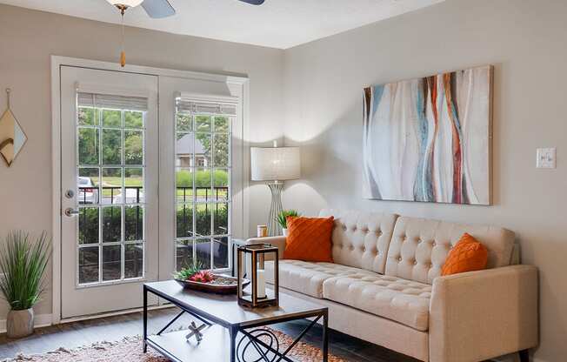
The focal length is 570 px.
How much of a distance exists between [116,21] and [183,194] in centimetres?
157

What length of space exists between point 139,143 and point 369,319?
2541mm

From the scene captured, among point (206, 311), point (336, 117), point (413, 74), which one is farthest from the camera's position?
point (336, 117)

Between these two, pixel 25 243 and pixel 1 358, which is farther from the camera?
pixel 25 243

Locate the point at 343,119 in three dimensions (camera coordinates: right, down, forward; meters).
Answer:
(0.53, -0.53, 4.95)

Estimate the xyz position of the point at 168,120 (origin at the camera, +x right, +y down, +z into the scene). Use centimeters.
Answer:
(-101, -53, 498)

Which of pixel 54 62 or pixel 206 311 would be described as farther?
pixel 54 62

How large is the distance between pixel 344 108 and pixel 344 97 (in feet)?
0.30

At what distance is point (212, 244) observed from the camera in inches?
209

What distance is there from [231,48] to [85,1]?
1601 millimetres

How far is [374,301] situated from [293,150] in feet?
7.05

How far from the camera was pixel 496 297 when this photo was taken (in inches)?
126

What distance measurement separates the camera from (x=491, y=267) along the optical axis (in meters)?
3.41

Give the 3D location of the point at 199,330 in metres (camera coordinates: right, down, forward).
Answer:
(-0.52, 0.92, 3.52)

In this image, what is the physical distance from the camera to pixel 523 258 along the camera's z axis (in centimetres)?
354

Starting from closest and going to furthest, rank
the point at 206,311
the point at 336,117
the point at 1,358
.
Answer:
1. the point at 206,311
2. the point at 1,358
3. the point at 336,117

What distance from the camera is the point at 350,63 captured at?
4875mm

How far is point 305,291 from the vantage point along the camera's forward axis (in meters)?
3.92

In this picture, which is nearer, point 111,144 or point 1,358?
point 1,358

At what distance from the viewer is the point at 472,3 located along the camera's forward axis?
12.5 feet

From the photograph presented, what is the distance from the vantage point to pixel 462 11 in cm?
388

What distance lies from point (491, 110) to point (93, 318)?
3402mm

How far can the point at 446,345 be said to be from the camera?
298cm
